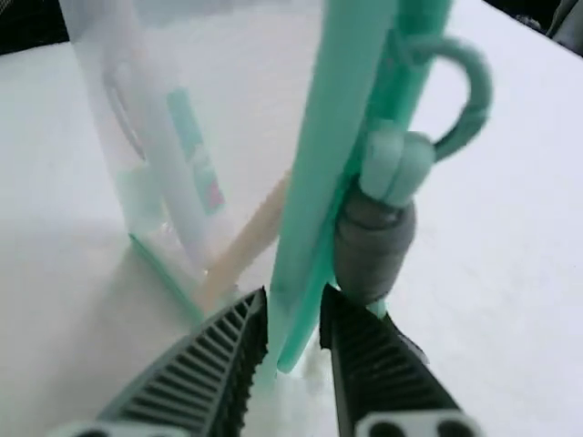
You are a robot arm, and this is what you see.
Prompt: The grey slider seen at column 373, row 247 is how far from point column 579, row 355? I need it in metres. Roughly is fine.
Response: around 0.21 metres

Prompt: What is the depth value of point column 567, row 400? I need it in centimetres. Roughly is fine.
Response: around 21 centimetres

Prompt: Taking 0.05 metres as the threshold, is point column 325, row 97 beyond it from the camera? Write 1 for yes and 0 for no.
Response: 1

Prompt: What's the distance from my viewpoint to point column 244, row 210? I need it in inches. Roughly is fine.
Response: around 10 inches

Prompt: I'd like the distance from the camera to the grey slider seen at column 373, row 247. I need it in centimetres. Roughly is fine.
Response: around 10 centimetres

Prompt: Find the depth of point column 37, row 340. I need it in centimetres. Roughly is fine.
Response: around 19 centimetres

